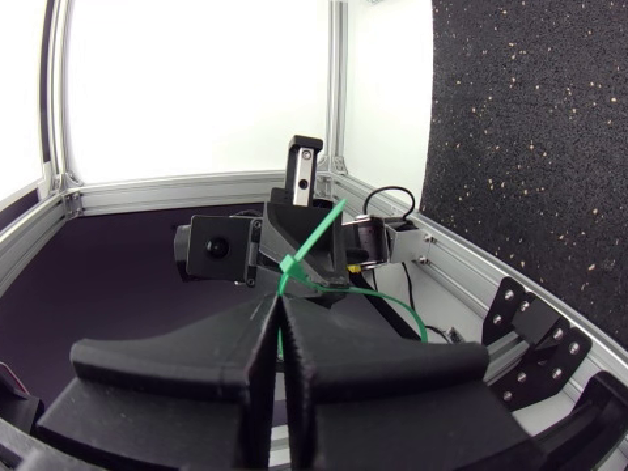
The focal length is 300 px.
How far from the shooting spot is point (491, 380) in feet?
0.728

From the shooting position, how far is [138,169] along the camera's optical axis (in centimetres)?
64.7

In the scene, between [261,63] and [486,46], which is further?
[261,63]

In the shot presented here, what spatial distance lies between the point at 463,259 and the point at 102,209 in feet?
2.565

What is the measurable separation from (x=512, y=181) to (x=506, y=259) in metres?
0.105

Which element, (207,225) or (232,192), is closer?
(207,225)

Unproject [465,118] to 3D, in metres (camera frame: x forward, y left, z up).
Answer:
(0.381, -0.231, 0.170)

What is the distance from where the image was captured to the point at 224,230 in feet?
0.663

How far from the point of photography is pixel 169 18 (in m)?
0.525

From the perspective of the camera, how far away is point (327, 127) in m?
0.778

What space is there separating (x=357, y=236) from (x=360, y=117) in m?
0.366

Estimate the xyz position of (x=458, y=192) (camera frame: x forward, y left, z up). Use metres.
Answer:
(0.424, -0.228, 0.063)

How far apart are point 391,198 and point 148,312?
1684 mm

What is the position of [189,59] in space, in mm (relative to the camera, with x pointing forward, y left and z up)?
(589, 298, 432)

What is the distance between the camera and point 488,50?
0.996 ft

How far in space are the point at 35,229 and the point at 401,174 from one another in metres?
0.769

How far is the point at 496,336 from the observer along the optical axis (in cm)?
32.9

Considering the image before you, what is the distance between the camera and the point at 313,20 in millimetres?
652

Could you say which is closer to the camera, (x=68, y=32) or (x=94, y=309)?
(x=68, y=32)

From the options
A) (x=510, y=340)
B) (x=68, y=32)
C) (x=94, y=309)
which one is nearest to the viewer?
(x=510, y=340)

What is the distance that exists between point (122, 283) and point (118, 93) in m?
1.736

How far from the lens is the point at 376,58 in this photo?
1.874 ft

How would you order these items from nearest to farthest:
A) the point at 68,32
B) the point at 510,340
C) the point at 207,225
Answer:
the point at 207,225 < the point at 510,340 < the point at 68,32
